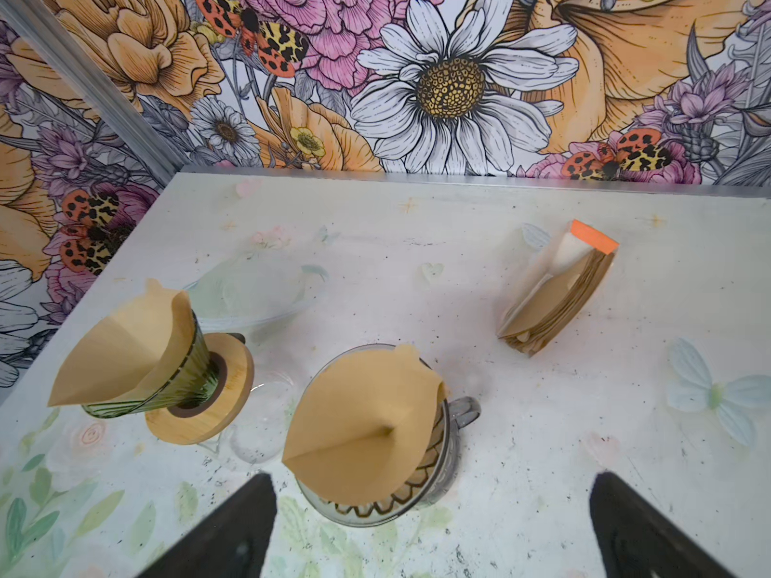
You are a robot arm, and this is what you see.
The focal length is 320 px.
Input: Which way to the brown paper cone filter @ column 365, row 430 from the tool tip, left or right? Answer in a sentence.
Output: To grasp the brown paper cone filter @ column 365, row 430, the jaws have to slide left.
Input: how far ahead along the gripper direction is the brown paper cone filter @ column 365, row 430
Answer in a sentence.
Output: Ignoring sideways offset, the brown paper cone filter @ column 365, row 430 is ahead of the fingertips along the approach axis by 5.2 inches.
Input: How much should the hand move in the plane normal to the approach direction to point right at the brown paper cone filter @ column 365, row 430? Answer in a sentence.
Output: In the gripper's own frame, pointing the fingers straight at the brown paper cone filter @ column 365, row 430 calls for a shift of 2.1 inches left and 4.5 inches down.
